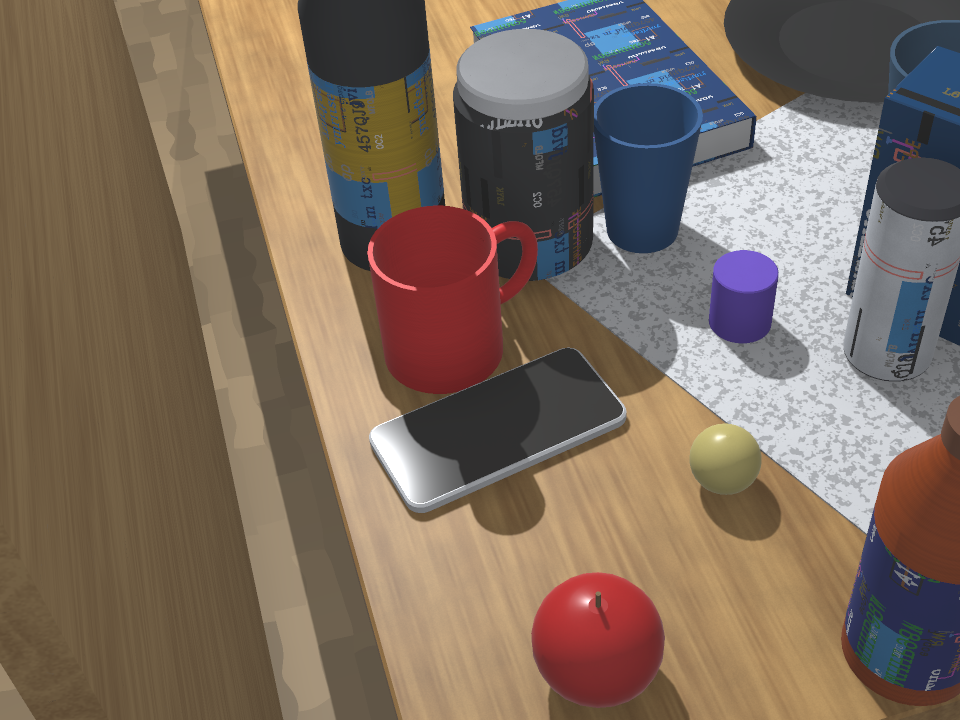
In this picture, how far from the camera is the mug seen at (451, 317)?
Approximately 75.2 cm.

how far away is the cylinder seen at (743, 296) from the camera in this shot
The depth is 78.1 cm.

Need to know if point (867, 468) is further from the camera than point (602, 92).
nope

Of the two, the can seen at (905, 270) and point (19, 205), which is closest to the camera?
point (19, 205)

